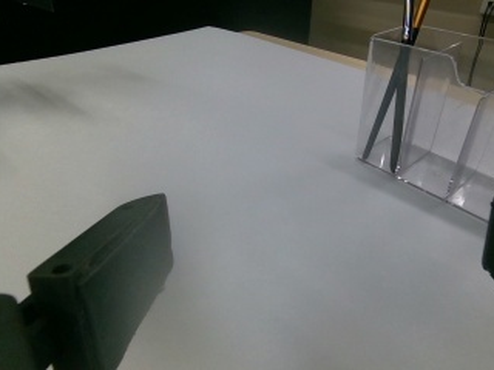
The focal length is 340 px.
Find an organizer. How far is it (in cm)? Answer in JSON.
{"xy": [476, 74], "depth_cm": 24.4}
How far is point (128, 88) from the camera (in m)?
0.41
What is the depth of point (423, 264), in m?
0.20
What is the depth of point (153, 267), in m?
0.07
